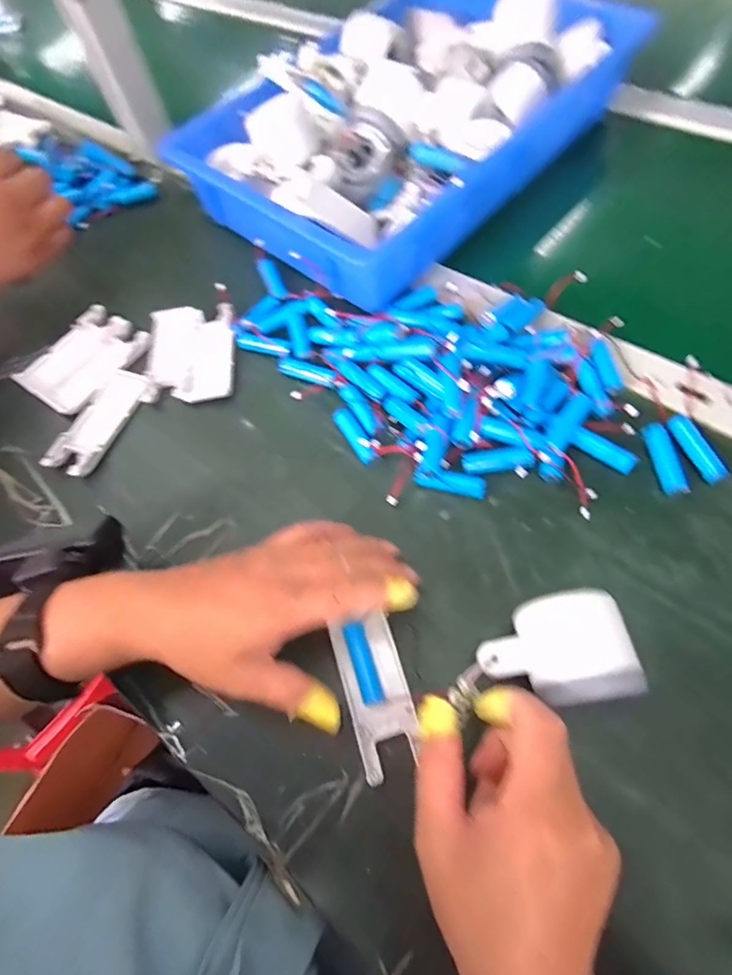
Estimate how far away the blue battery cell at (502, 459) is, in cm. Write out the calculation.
Edge pixels: (461, 466), (533, 455)
Physical size ~ 5.5 cm
Size in pixels = sqrt((533 - 461)**2 + (466 - 455)**2) = 73 px
Focal length ~ 470 px
Depth = focal length * physical size / size in pixels = 470 * 5.5 / 73 = 35.4 cm
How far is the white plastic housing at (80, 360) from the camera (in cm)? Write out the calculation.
Edge pixels: (38, 399), (126, 320)
Physical size ~ 11.2 cm
Size in pixels = sqrt((126 - 38)**2 + (399 - 320)**2) = 118 px
Depth = focal length * physical size / size in pixels = 470 * 11.2 / 118 = 44.6 cm
